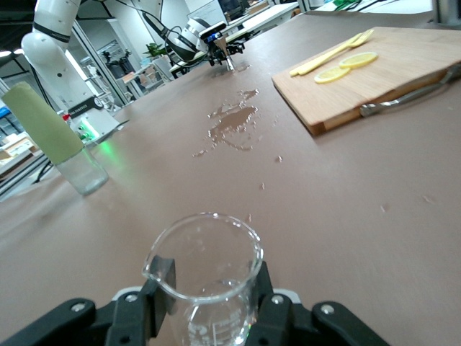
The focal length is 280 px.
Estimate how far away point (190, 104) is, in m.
0.873
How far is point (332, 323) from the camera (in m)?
0.100
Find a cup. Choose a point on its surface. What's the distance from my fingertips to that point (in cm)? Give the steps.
Where the fingertips would meet: at (214, 275), depth: about 16.4 cm
Cup: at (215, 250), depth: about 15.8 cm
Ahead = object depth - fingertip depth = 15.8 - 16.4 = -0.6 cm
Right of the fingertips: about 0.1 cm
Down from the fingertips: about -1.7 cm
Total distance = sqrt(ahead^2 + right^2 + down^2) = sqrt((-0.6)^2 + 0.1^2 + (-1.7)^2) = 1.8 cm
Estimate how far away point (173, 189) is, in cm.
41.5
